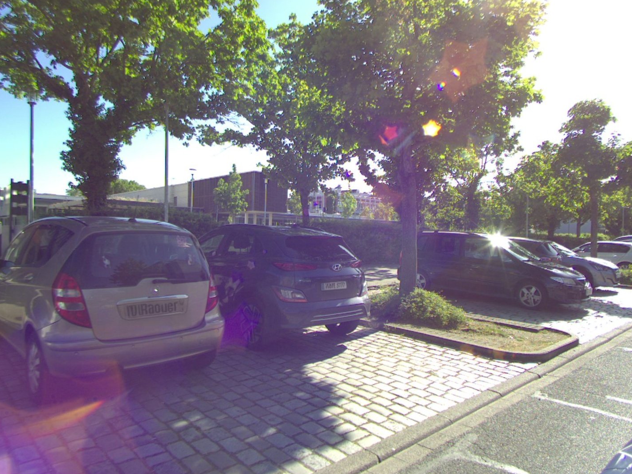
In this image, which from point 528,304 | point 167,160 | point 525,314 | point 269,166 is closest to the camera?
point 525,314

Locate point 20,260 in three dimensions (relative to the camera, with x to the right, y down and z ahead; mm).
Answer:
(-3103, 236, 4397)

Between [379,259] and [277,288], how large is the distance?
14.0 meters

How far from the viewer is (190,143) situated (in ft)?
55.9

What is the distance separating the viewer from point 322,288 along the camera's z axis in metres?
5.55

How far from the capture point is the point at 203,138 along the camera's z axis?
17.5 meters

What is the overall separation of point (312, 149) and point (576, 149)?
9810 mm

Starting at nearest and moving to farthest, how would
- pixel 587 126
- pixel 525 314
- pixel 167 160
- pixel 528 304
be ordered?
1. pixel 525 314
2. pixel 528 304
3. pixel 167 160
4. pixel 587 126

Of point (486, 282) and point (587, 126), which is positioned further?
point (587, 126)

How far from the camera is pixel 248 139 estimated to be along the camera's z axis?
710 inches

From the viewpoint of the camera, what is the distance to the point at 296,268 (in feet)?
17.6

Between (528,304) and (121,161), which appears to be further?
(121,161)

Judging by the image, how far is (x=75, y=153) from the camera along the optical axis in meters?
11.7

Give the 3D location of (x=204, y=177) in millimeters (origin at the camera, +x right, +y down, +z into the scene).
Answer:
(-15541, -7895, 60219)

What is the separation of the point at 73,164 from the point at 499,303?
36.6 ft

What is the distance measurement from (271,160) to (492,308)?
10572 millimetres

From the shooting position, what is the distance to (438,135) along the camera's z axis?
8.37 meters

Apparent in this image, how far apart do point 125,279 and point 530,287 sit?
8.98 metres

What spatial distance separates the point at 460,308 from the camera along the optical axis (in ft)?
30.3

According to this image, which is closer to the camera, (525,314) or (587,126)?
(525,314)

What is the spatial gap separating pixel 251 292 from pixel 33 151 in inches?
418

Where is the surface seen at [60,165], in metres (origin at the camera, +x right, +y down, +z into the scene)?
(-7.23, -1.94, 11.93)

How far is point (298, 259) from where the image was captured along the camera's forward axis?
540cm
